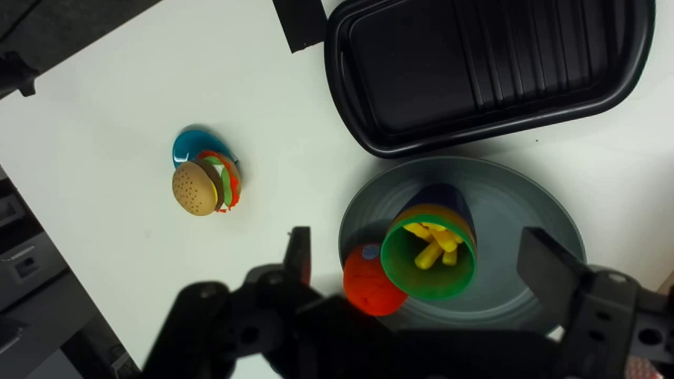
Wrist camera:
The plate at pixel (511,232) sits 40.6 cm from the camera.
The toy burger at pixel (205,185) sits 45.2 cm from the camera.
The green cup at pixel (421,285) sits 34.6 cm from the camera.
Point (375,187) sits 41.8 cm from the camera.
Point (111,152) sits 57.4 cm from the camera.
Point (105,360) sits 282.2 cm from the camera.
